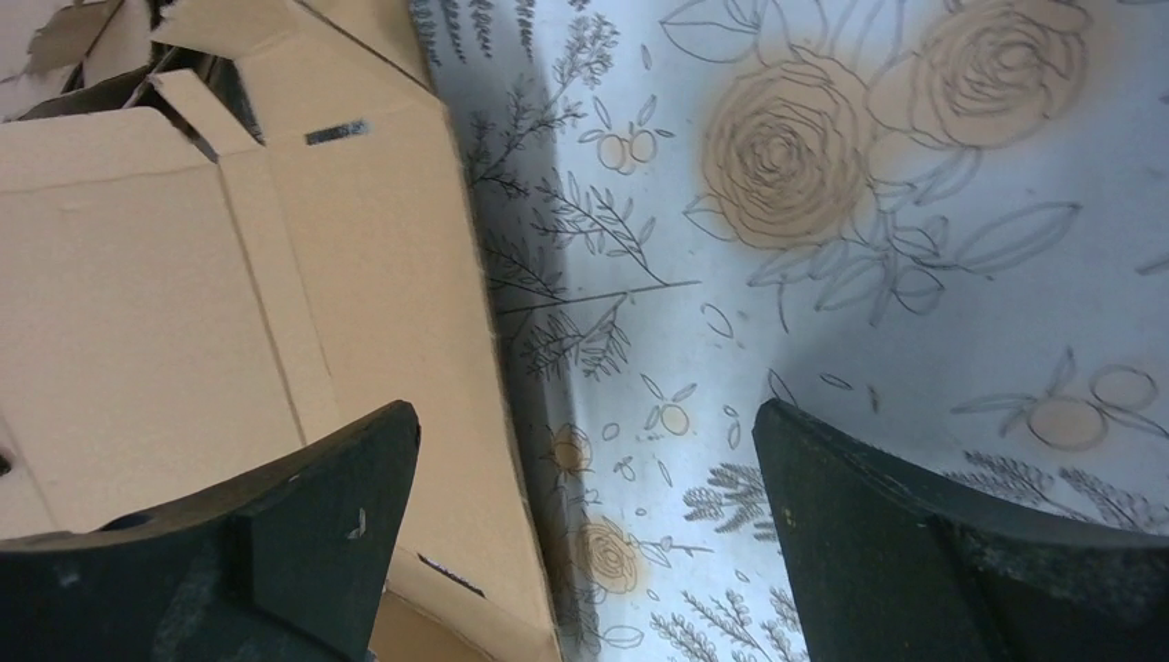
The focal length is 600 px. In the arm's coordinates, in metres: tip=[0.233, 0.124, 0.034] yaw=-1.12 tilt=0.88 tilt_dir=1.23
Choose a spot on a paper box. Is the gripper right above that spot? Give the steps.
Paper box: at (207, 276)
Going straight down, the gripper lands at: (658, 376)
Error right in the image ≈ -0.207 m
Error up in the image ≈ 0.013 m
Image right, in the arm's axes = (cos(yaw), sin(yaw)) = (cos(-1.12), sin(-1.12)) = (0.436, -0.900)
Image up, in the arm's axes = (-sin(yaw), cos(yaw)) = (0.900, 0.436)
Move = error right * image right + error up * image up = -0.207 * (0.436, -0.900) + 0.013 * (0.900, 0.436) = (-0.079, 0.192) m
Goal = tip + move = (0.233, 0.124) + (-0.079, 0.192) = (0.154, 0.316) m
Length of the move = sqrt((-0.079)^2 + 0.192^2) = 0.208 m
Lined up (within 0.02 m)? 0.208 >= 0.02, so no
